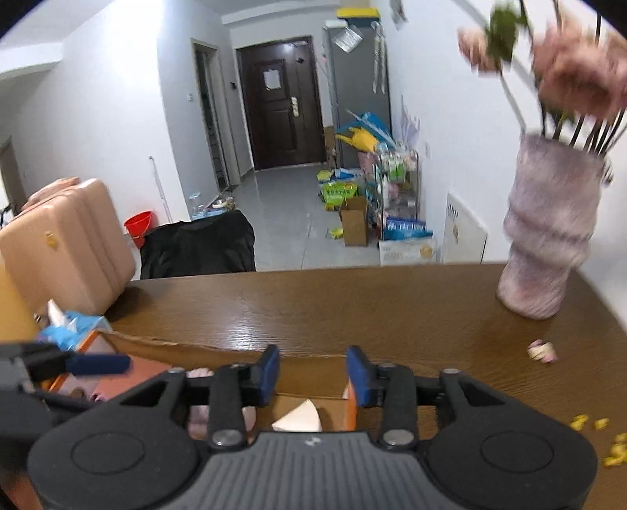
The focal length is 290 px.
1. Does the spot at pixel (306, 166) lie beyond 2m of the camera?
Yes
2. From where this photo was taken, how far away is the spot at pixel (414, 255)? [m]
It's about 1.433m away.
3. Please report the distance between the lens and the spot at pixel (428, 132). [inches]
Close to 53.8in.
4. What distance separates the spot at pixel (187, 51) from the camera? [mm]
Somewhere near 2132mm.
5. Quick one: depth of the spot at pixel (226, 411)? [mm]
Looks like 66mm.
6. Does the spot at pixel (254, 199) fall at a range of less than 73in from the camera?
No
